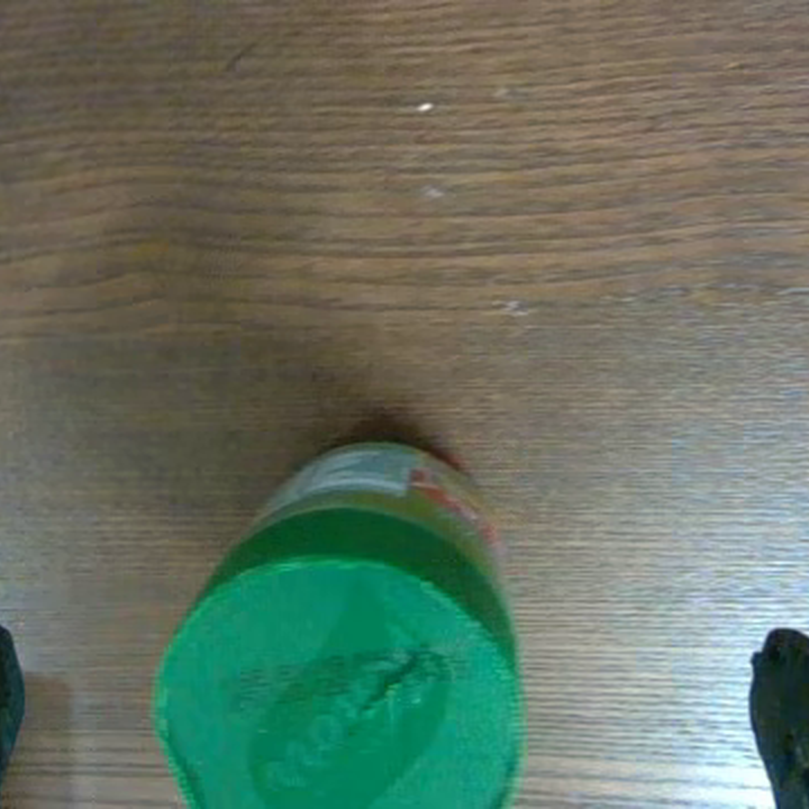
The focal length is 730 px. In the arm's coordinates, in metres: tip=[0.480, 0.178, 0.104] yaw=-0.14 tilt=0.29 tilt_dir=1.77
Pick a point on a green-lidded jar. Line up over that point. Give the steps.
Green-lidded jar: at (342, 706)
Where the gripper would land: (393, 587)
Gap right in the picture ≈ -0.008 m
Gap up in the picture ≈ -0.021 m
Picture right, in the arm's axes = (cos(yaw), sin(yaw)) = (cos(-0.14), sin(-0.14)) = (0.990, -0.140)
Picture up, in the arm's axes = (-sin(yaw), cos(yaw)) = (0.140, 0.990)
Move = gap right × picture right + gap up × picture up = -0.008 × (0.990, -0.140) + (-0.021) × (0.140, 0.990) = (-0.011, -0.020) m
Goal = tip + move = (0.480, 0.178) + (-0.011, -0.020) = (0.469, 0.158) m
Length of the move = √((-0.011)² + (-0.020)²) = 0.023 m
Lined up to begin with (within 0.02 m)? 0.023 ≥ 0.02, so no
